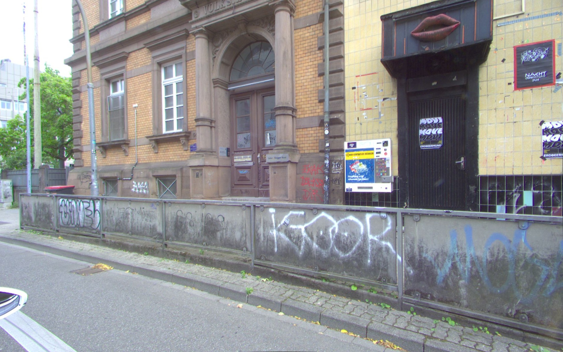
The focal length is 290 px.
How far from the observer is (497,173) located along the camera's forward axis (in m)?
5.21

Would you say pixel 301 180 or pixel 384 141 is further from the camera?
pixel 301 180

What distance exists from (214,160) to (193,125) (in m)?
1.47

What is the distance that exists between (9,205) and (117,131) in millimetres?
8683

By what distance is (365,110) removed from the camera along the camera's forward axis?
6.31 meters

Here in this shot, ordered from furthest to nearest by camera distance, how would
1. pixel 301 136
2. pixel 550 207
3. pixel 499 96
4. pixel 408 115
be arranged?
pixel 301 136, pixel 408 115, pixel 499 96, pixel 550 207

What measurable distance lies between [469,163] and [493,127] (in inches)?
28.1

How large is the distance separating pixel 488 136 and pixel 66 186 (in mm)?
13556

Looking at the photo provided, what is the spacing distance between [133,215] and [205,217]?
2005 mm

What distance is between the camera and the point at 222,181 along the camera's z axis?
8.45 meters

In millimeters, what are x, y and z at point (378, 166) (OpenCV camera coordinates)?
(1910, -281, 5721)

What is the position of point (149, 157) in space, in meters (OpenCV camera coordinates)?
(-4.55, -0.80, 9.87)

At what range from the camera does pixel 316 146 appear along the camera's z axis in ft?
22.7

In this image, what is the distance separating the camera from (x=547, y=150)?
191 inches

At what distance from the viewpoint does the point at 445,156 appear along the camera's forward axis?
5.74 m

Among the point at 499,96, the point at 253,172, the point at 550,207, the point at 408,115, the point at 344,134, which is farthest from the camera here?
the point at 253,172

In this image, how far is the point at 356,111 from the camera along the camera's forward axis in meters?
6.43

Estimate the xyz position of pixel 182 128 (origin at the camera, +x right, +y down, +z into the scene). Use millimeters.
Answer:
(-3208, -1640, 9333)

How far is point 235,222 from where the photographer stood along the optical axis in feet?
14.6

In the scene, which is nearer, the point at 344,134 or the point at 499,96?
the point at 499,96

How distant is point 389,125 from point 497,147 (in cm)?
192

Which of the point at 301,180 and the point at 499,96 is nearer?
the point at 499,96

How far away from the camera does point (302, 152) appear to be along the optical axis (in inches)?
278
